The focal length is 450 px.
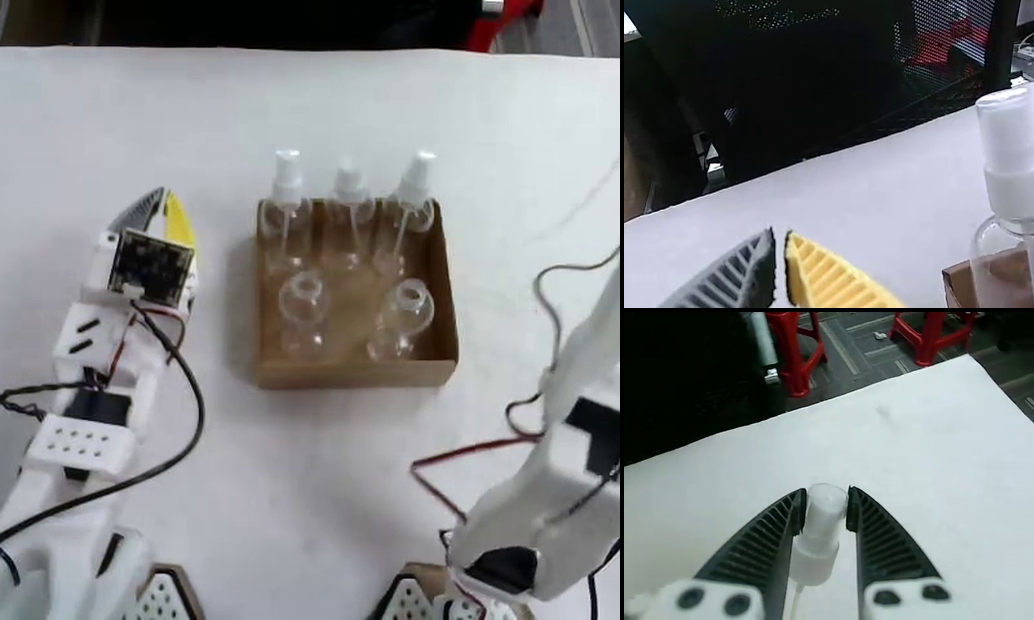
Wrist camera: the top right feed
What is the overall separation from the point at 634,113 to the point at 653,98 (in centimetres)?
16.7

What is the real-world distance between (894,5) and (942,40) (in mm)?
89

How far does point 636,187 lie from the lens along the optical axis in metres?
1.143

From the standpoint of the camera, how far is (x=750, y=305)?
10.2 centimetres

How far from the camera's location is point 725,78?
21.56 inches

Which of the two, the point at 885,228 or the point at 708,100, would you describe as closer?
the point at 885,228

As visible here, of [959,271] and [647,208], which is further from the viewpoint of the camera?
[647,208]

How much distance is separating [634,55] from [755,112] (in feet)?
3.021

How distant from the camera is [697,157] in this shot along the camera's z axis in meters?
1.586

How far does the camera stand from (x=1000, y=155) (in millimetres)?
160

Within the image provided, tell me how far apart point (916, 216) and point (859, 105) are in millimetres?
302

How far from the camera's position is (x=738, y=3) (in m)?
0.482

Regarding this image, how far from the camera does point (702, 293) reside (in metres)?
0.100

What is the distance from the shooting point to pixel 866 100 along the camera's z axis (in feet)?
2.030

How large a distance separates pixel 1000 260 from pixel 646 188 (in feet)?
3.794

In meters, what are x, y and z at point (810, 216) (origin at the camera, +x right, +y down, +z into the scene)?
(-0.016, 0.051, 0.372)

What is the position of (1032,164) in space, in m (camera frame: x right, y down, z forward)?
(0.069, 0.004, 0.157)

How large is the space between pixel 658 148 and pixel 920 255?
47.73 inches

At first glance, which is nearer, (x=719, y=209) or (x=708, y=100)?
(x=719, y=209)

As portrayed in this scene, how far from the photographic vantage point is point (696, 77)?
0.537 metres

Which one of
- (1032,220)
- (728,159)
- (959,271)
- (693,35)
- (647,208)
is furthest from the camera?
(647,208)

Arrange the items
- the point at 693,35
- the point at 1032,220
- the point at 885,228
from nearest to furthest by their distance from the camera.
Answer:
the point at 1032,220
the point at 885,228
the point at 693,35

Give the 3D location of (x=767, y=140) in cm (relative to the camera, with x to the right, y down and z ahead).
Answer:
(-8.7, -1.8, 62.7)
